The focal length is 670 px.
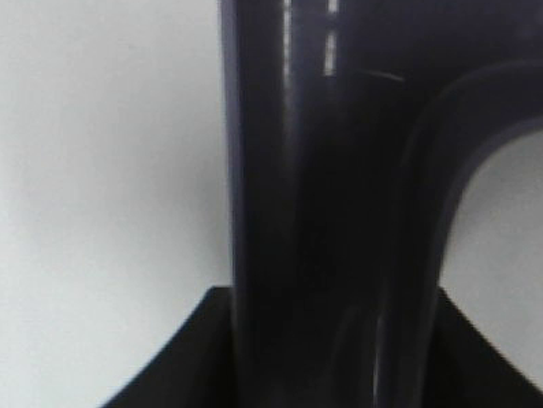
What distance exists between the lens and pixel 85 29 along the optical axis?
0.469ft

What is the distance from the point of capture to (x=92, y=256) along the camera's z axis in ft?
0.567

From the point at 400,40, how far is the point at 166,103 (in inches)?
2.23

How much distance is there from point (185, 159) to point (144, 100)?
1.6 cm

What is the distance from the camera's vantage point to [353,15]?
0.112m

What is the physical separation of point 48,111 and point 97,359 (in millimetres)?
71

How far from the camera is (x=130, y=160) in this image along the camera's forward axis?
0.157m

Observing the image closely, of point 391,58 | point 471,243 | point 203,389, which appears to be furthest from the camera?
point 471,243

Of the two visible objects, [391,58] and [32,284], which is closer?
[391,58]

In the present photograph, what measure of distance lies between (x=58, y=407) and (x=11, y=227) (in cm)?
5.8

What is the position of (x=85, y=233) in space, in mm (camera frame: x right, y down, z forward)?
(-45, 7, 170)

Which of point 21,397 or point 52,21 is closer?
point 52,21

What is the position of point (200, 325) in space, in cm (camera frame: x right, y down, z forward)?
(-1.0, 1.8, 10.3)

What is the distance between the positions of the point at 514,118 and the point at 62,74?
0.312 feet

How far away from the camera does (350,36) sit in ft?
0.373

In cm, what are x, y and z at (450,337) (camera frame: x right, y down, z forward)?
(2.6, 1.9, 9.7)

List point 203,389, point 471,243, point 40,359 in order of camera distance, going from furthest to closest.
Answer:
point 40,359, point 471,243, point 203,389

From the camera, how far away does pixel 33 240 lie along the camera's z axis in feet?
0.569

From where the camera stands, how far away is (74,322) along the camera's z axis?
0.605 feet

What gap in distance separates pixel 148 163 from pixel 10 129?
0.032m

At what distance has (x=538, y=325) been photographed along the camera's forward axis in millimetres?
159

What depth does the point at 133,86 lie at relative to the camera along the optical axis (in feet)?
0.482

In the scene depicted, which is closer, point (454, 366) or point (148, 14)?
point (454, 366)
